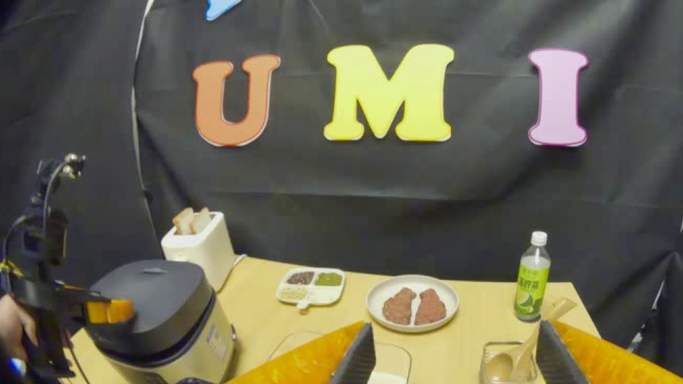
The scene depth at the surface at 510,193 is 32.6 inches.
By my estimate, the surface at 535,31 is 28.5 inches from the camera.
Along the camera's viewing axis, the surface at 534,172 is 31.2 inches out.
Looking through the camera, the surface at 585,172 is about 28.8 inches away.
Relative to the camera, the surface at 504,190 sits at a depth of 32.7 inches.
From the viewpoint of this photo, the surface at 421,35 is 32.8 inches away.
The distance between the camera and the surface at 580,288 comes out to 30.5 inches.
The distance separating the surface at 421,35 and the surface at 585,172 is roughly 25.3 inches.
